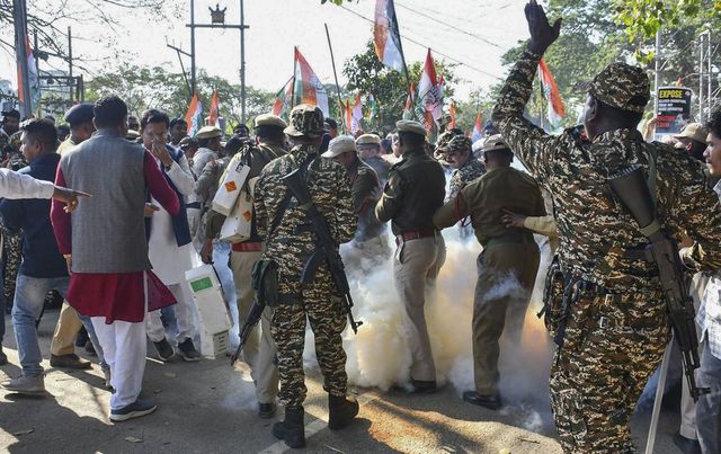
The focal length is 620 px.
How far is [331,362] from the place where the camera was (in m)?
4.16

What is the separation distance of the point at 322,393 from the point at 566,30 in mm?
52567

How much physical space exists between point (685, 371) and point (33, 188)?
380cm

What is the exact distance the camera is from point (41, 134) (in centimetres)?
489

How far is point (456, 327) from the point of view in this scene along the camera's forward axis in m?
5.38

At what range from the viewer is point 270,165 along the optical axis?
410 cm

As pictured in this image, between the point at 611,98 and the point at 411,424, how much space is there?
271 cm

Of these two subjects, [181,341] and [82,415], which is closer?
[82,415]

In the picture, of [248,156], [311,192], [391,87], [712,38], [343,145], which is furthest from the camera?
[712,38]

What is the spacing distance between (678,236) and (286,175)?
228 cm

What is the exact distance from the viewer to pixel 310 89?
11.2 m

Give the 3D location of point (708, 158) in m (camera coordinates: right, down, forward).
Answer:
(1.93, -0.38, 3.43)

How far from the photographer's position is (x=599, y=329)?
2.60m

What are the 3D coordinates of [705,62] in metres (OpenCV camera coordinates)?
(19.40, -9.24, 34.78)

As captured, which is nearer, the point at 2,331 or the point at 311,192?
the point at 311,192

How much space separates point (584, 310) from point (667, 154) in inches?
28.4

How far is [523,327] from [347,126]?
12807 mm

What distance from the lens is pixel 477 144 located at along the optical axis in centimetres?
610

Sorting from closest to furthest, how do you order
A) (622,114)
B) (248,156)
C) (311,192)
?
(622,114) < (311,192) < (248,156)

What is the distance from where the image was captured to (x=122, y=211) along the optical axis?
13.9 feet

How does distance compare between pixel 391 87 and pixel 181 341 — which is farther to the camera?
pixel 391 87

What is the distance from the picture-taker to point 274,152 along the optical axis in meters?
4.80

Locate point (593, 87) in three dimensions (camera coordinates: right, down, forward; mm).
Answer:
(983, -590, 2615)
